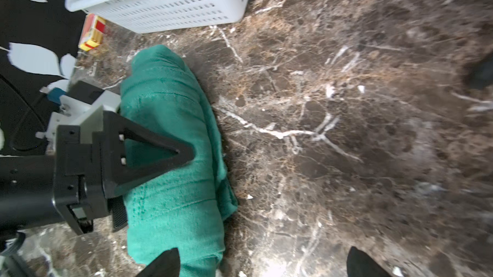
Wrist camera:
The lateral move that lines the hand up with the white perforated basket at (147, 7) is 18 centimeters left.
Relative to the jaws, the side-to-side position of the cloth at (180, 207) is 8 centimeters left.
In the pointing direction, the distance still to close between the jaws and the white perforated basket is 28 centimeters.
